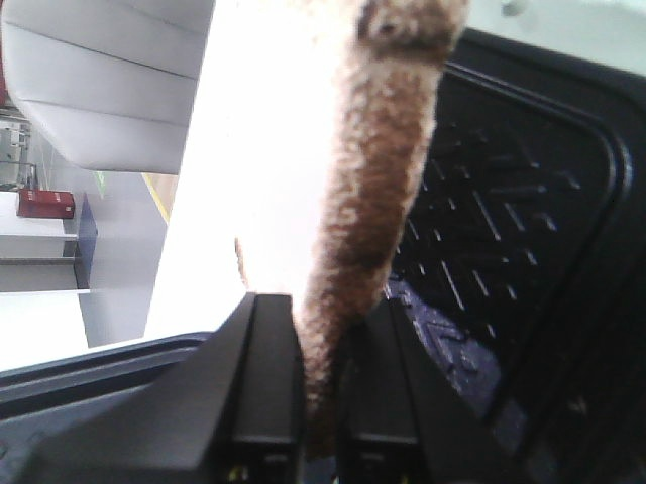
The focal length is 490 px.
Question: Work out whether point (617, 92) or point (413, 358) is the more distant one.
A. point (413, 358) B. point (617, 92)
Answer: B

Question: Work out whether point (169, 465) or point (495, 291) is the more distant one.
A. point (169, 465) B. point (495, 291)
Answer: B

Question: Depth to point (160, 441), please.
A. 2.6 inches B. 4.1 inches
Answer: A

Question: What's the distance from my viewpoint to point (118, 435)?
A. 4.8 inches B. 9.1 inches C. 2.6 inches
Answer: C

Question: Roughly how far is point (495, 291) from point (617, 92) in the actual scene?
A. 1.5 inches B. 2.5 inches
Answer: B

